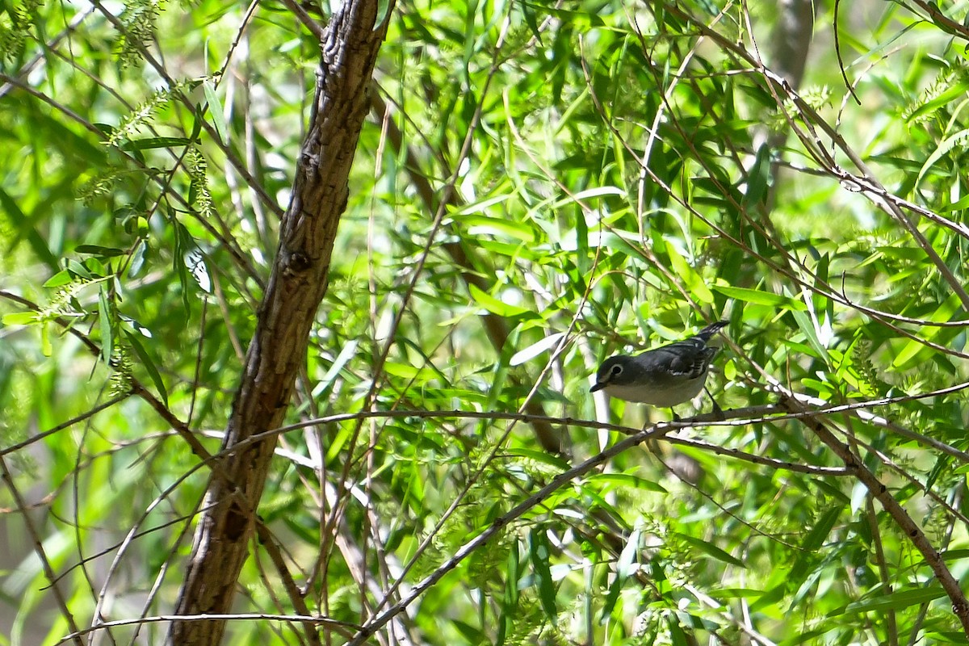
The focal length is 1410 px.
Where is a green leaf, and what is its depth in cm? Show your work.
Location: (893, 601)
Opposite edges: (829, 614), (945, 591)
Size in the image = √((945 − 829)² + (614 − 591)²) = 118 px
True size ≈ 8.0 cm
Depth = focal length × true size ÷ size in the image = 1410 × 8.0 ÷ 118 = 95.6 cm
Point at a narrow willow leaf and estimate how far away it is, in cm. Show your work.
Location: (543, 572)
Opposite edges: (534, 528), (552, 624)
Size in the image = √((552 − 534)² + (624 − 528)²) = 98 px
True size ≈ 7.2 cm
Depth = focal length × true size ÷ size in the image = 1410 × 7.2 ÷ 98 = 103.6 cm
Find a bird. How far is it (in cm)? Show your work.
Location: (662, 372)
Opposite edges: (589, 392), (716, 353)
Size in the image = √((716 − 589)² + (392 − 353)²) = 133 px
True size ≈ 11.1 cm
Depth = focal length × true size ÷ size in the image = 1410 × 11.1 ÷ 133 = 117.7 cm
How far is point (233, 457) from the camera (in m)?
0.92
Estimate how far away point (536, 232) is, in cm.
110.9
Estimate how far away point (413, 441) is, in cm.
109.9
